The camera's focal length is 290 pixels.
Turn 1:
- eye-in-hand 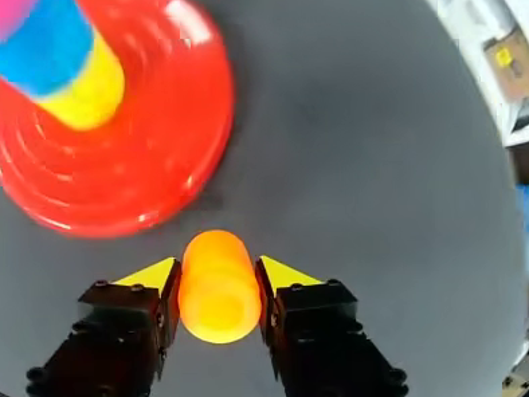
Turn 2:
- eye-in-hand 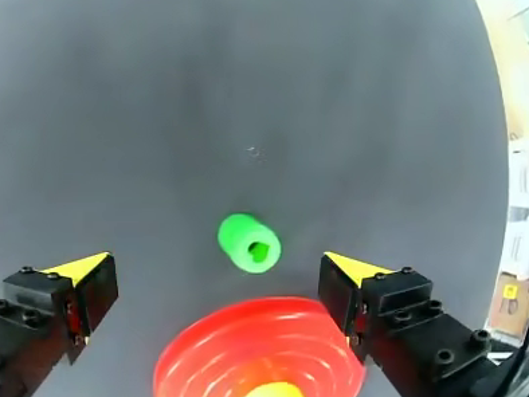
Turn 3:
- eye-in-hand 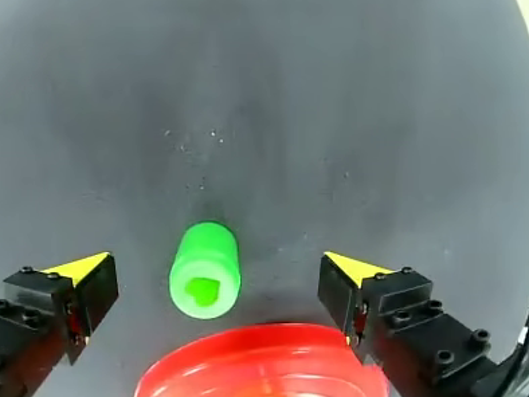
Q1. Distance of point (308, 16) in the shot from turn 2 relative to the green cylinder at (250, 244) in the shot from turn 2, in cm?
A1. roughly 18.1 cm

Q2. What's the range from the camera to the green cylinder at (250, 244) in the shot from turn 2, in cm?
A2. The camera is 14.3 cm from the green cylinder at (250, 244) in the shot from turn 2.

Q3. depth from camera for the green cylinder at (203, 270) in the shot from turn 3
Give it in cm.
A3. Depth: 8.7 cm.

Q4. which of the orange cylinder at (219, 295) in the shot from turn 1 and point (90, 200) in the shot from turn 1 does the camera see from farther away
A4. It would be point (90, 200) in the shot from turn 1.

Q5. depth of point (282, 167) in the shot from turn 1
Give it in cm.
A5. Depth: 18.0 cm.

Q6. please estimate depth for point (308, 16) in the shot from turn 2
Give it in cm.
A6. Looks like 19.4 cm.

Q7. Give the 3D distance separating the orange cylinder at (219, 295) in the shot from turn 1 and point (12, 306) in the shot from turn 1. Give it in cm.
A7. roughly 19.1 cm

